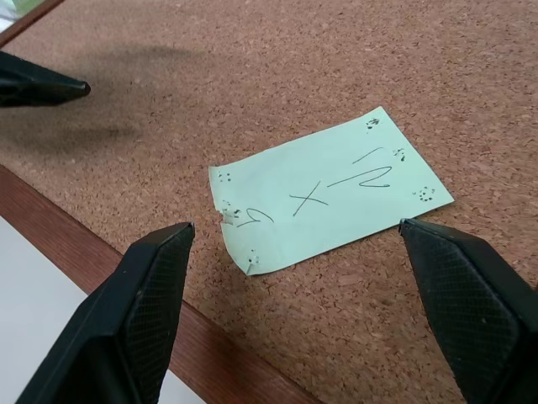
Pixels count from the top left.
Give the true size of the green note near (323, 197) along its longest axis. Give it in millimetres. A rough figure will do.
77 mm.
